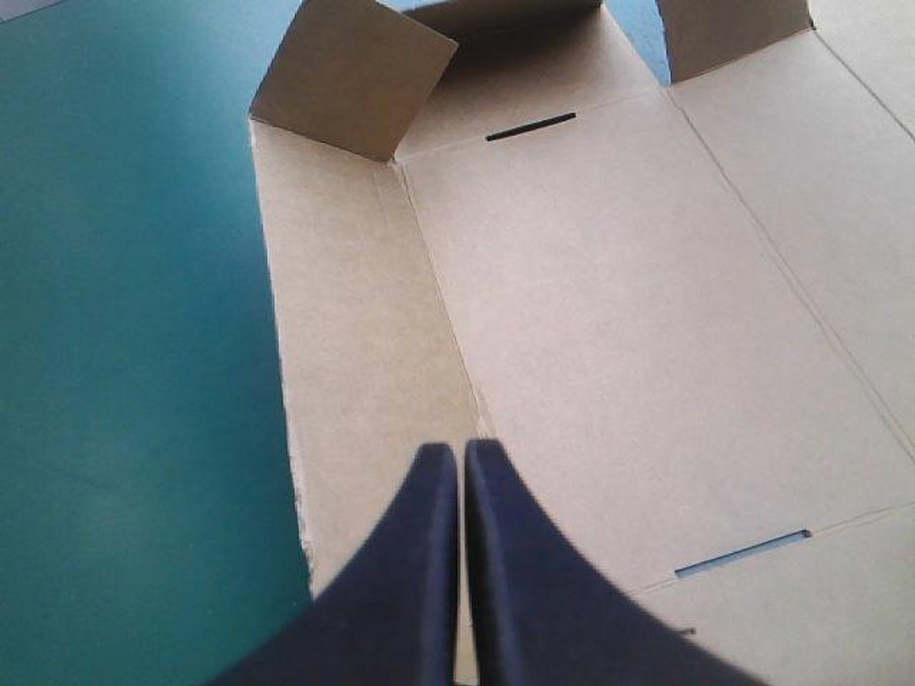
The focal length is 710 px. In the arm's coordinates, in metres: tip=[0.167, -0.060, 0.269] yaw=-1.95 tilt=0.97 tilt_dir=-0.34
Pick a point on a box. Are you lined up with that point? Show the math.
Box: at (569, 257)
Spot straight below the gripper: (491, 666)
Gap right in the image ~ 0.054 m
Gap up in the image ~ 0.195 m
Image right, in the arm's axes = (cos(yaw), sin(yaw)) = (cos(-1.95), sin(-1.95)) = (-0.370, -0.929)
Image up, in the arm's axes = (-sin(yaw), cos(yaw)) = (0.929, -0.370)
Move = gap right * image right + gap up * image up = 0.054 * (-0.370, -0.929) + 0.195 * (0.929, -0.370) = (0.161, -0.122) m
New position = tip + move = (0.167, -0.060) + (0.161, -0.122) = (0.328, -0.182) m
Distance to move = sqrt(0.161**2 + (-0.122)**2) = 0.202 m
Lined up (within 0.02 m)? 0.202 >= 0.02, so no
